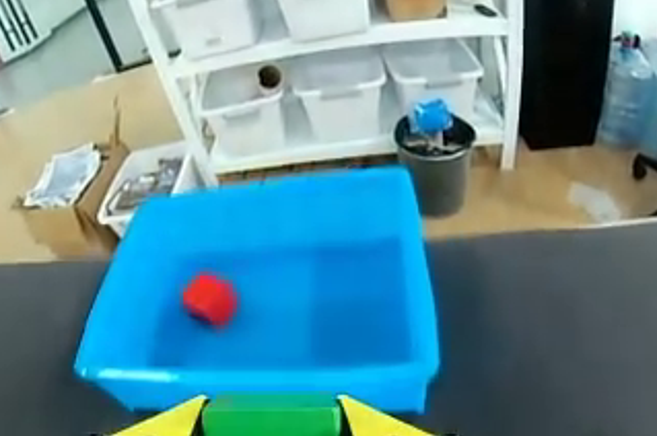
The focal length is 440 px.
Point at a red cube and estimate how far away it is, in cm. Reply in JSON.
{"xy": [206, 299], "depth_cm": 32.1}
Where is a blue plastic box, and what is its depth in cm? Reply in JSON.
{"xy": [318, 249], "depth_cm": 36.8}
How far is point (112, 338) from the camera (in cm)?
29.3
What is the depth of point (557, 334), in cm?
26.6
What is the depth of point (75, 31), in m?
2.906
